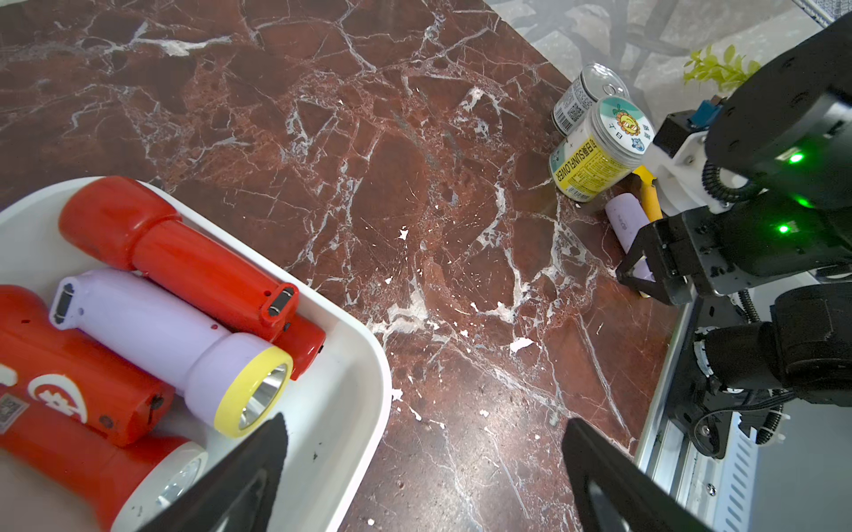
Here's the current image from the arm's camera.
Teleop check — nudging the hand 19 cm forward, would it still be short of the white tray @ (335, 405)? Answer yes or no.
No.
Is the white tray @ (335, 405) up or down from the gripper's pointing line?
Shift down.
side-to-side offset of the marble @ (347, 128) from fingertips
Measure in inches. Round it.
Roughly 3 in left.
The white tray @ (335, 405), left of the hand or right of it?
Pretty sure it's left.
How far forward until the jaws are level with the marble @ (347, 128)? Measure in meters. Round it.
0.30 m more.
